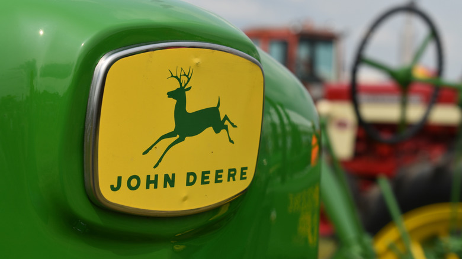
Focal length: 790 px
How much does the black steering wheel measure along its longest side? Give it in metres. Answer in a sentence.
The maximum extent of the black steering wheel is roughly 0.50 metres.

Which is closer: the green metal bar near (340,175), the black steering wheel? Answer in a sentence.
Of the green metal bar near (340,175) and the black steering wheel, the lower depth value goes to the green metal bar.

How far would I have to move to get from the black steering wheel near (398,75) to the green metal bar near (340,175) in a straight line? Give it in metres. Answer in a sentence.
Measured point to point, the black steering wheel near (398,75) and the green metal bar near (340,175) are 0.68 metres apart.

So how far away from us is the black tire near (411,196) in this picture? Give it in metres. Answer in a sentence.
Looking through the camera, the black tire near (411,196) is about 3.30 metres away.

